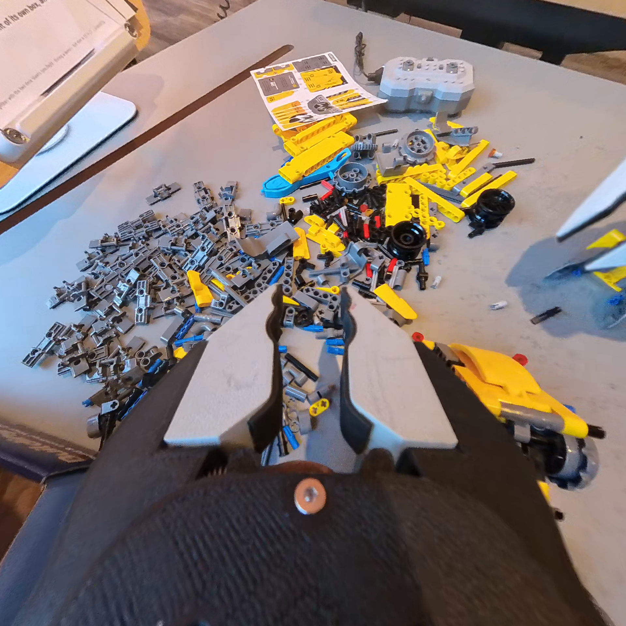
The distance from the camera to the surface at (x=172, y=176) is 302 mm.
Looking at the surface at (x=39, y=290) and the surface at (x=459, y=369), what sits nearer the lens is the surface at (x=459, y=369).
From the surface at (x=36, y=567) to the surface at (x=39, y=290) it is 219 mm.
